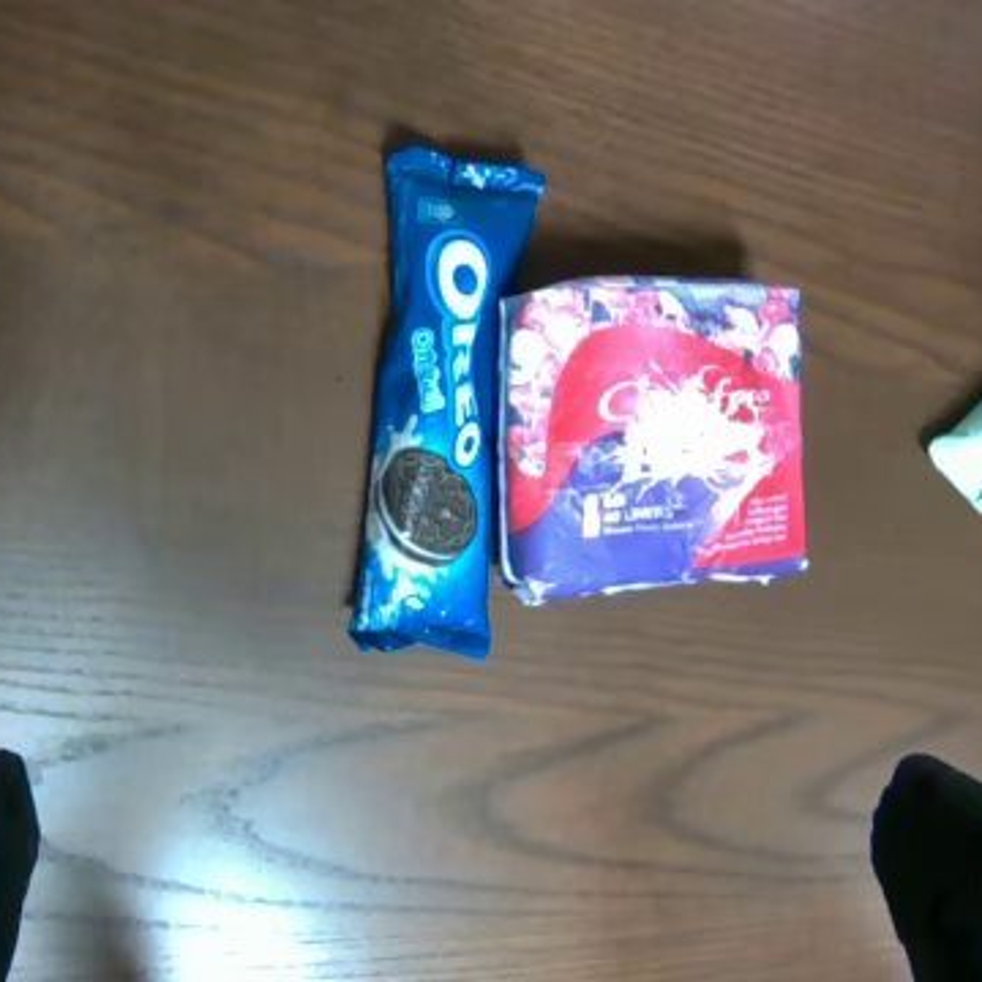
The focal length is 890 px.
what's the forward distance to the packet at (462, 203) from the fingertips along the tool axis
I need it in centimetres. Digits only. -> 28.3
